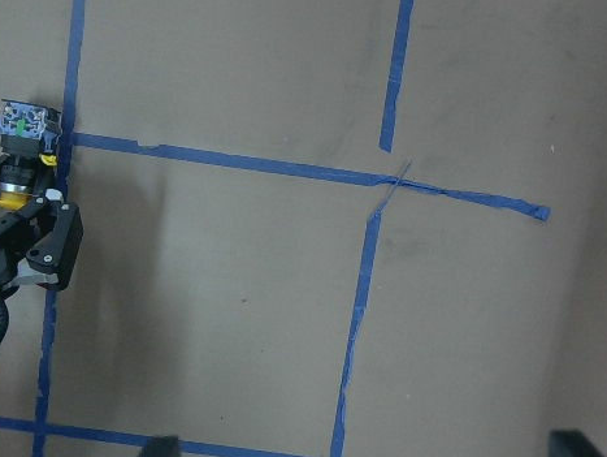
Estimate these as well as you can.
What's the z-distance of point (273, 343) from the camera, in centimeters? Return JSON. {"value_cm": 48.1}
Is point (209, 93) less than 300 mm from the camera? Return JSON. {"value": false}
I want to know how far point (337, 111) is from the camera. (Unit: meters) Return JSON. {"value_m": 0.458}
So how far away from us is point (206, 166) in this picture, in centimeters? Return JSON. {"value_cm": 46.4}
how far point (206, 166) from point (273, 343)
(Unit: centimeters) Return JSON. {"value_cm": 14.9}
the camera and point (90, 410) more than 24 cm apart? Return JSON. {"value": true}
